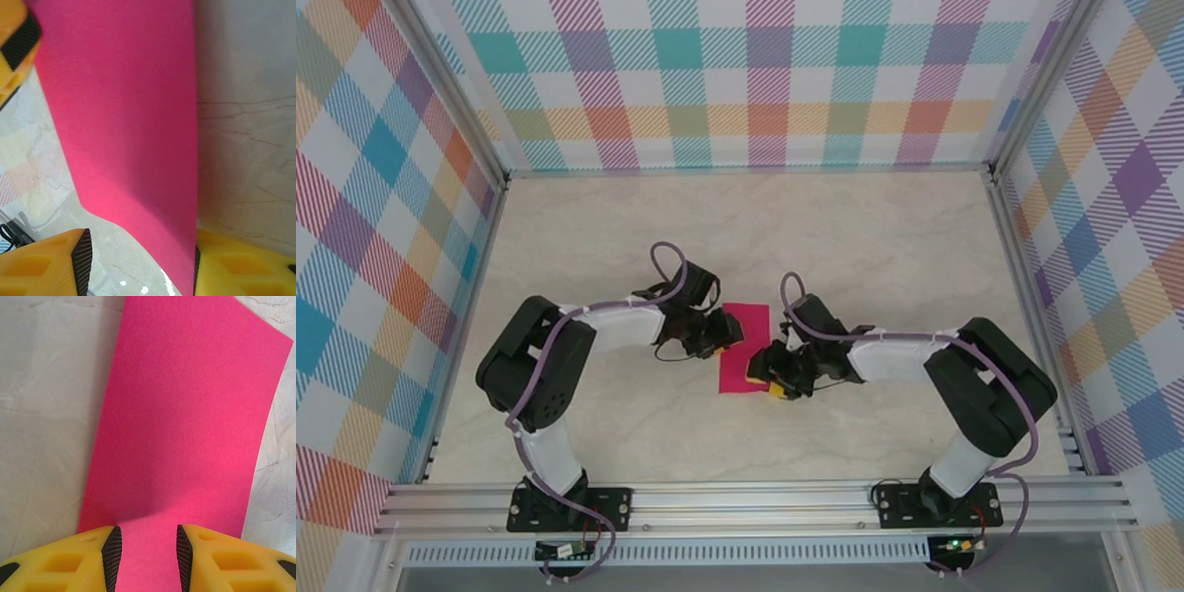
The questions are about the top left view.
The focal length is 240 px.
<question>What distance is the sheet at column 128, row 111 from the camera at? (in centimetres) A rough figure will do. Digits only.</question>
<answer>9</answer>
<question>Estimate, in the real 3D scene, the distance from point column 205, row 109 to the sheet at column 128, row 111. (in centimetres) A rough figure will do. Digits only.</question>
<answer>3</answer>
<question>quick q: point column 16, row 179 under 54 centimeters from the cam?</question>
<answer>yes</answer>
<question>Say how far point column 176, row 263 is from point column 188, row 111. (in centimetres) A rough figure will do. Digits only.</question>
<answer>7</answer>
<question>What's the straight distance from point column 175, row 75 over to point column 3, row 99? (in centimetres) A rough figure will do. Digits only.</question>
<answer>9</answer>
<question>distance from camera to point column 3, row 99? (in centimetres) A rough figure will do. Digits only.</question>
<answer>12</answer>
